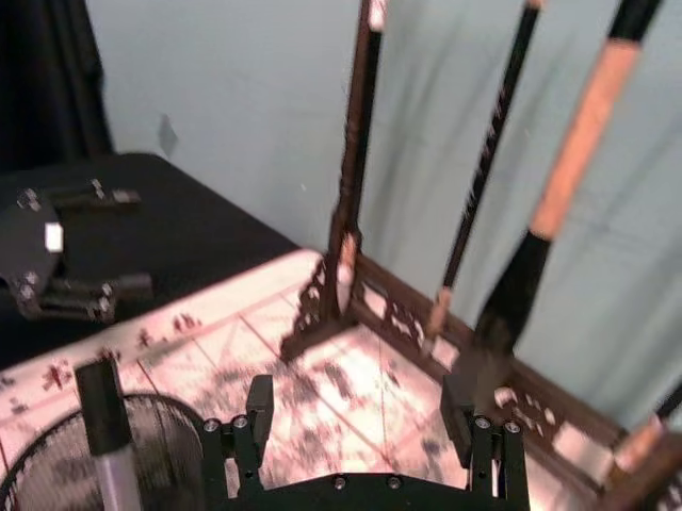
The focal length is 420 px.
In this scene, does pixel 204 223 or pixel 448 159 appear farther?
pixel 204 223

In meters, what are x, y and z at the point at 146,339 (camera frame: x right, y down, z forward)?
(-0.172, 0.075, 0.375)

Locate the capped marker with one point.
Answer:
(101, 407)

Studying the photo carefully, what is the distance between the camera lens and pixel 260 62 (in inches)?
18.81

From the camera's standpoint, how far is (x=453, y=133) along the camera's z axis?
0.348m

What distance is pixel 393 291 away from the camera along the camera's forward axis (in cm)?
30.6

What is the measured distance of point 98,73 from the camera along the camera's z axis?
0.773 metres

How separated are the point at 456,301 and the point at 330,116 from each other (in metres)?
0.226

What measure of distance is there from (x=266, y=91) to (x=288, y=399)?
13.59 inches

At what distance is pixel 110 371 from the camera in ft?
0.672

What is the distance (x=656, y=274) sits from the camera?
0.925 feet

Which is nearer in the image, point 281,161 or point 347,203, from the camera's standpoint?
point 347,203

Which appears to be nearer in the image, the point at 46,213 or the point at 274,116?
the point at 46,213

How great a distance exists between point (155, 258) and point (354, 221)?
0.285 meters

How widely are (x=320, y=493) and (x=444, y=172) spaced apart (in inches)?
12.22

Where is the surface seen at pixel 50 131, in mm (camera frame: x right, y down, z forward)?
(-534, -231, 771)

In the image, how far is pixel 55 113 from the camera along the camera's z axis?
0.746 metres

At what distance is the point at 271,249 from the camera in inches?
20.08
